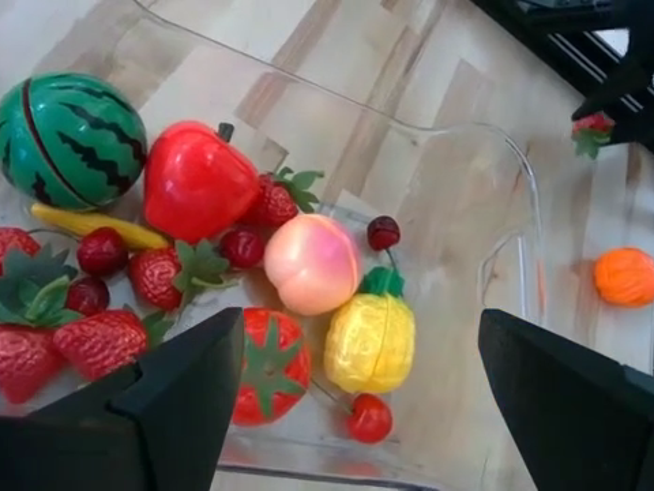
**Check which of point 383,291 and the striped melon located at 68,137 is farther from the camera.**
The more distant is point 383,291.

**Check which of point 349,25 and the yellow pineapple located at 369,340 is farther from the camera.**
The more distant is point 349,25.

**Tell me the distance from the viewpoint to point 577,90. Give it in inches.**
That's 19 inches.

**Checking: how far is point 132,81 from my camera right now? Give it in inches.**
10 inches, roughly.

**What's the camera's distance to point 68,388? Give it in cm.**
I'd estimate 20 centimeters.

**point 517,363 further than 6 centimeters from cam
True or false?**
true

